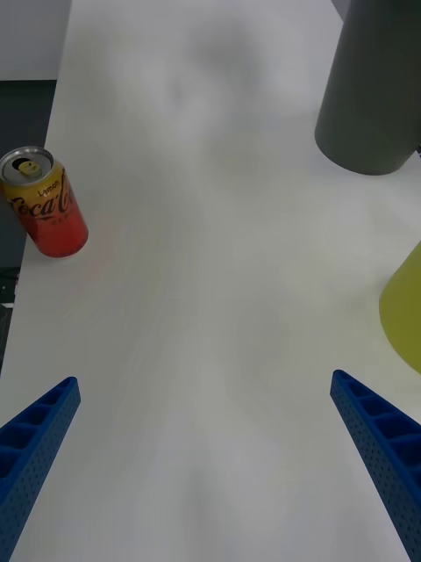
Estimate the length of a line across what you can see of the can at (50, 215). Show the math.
Actual span ≈ 12.8 cm
Edge pixels: (17, 149), (70, 255)
Span in pixels = sqrt((70 - 17)^2 + (255 - 149)^2) = 119 px
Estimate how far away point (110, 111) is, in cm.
57.3
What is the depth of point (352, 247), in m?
0.468
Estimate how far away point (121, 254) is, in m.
0.432
